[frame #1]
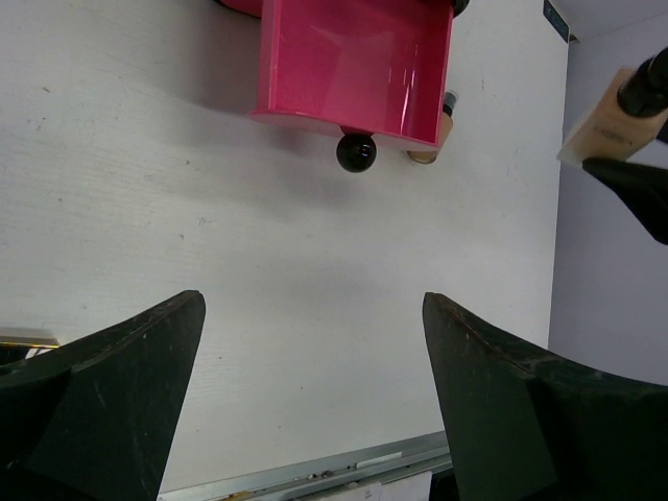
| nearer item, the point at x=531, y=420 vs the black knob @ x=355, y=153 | The point at x=531, y=420 |
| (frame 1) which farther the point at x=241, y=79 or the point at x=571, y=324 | The point at x=571, y=324 |
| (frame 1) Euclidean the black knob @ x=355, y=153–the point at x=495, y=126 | 37.9cm |
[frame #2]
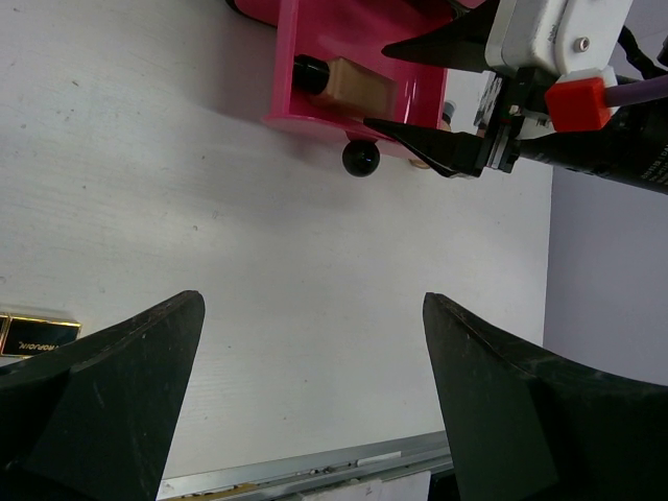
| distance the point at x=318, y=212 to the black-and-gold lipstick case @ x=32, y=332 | 24.5cm |
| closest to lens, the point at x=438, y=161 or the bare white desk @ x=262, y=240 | The point at x=438, y=161 |
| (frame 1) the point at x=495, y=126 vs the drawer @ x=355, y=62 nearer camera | The drawer @ x=355, y=62 |
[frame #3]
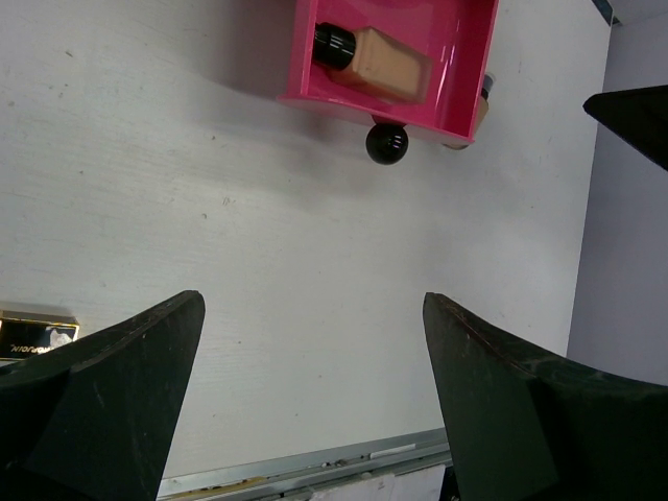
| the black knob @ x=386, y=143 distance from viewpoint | 28.4cm |
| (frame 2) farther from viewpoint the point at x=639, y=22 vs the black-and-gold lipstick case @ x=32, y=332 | The point at x=639, y=22 |
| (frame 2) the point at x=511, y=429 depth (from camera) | 8.0cm |
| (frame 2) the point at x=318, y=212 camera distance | 39.6cm |
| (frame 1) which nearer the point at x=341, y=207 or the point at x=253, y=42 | The point at x=253, y=42 |
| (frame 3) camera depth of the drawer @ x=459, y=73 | 33.3cm |
